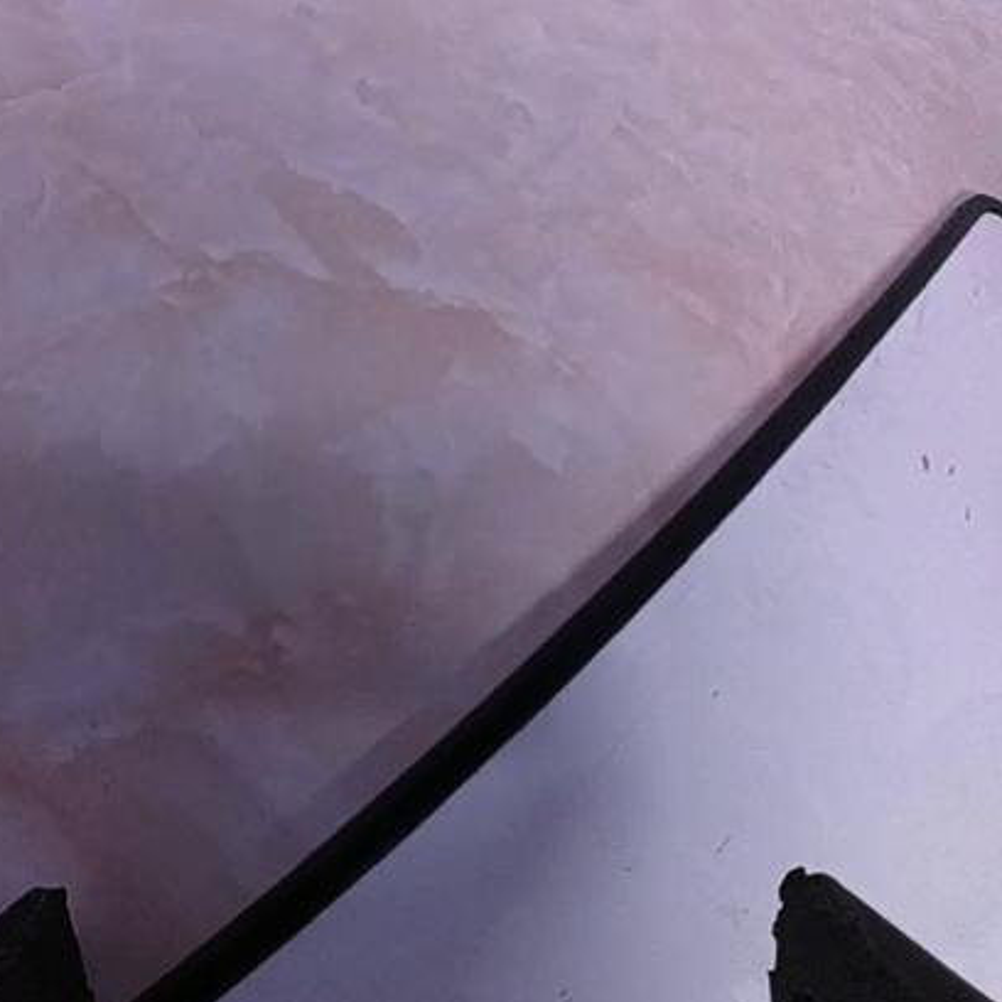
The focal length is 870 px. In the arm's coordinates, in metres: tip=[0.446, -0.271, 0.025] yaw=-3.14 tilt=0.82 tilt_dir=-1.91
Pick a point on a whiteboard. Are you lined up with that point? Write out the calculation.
Whiteboard: pixel (865, 691)
Spot straight below the gripper: (383, 917)
Offset right in the image ≈ 0.094 m
Offset up in the image ≈ 0.030 m
Image right, in the arm's axes = (cos(yaw), sin(yaw)) = (cos(-3.14), sin(-3.14)) = (-1.000, -0.002)
Image up, in the arm's axes = (-sin(yaw), cos(yaw)) = (0.002, -1.000)
Move = offset right × image right + offset up × image up = 0.094 × (-1.000, -0.002) + 0.030 × (0.002, -1.000) = (-0.094, -0.030) m
New position = tip + move = (0.446, -0.271) + (-0.094, -0.030) = (0.352, -0.301) m
Length of the move = √((-0.094)² + (-0.030)²) = 0.099 m
Lined up (within 0.02 m)? 0.099 ≥ 0.02, so no
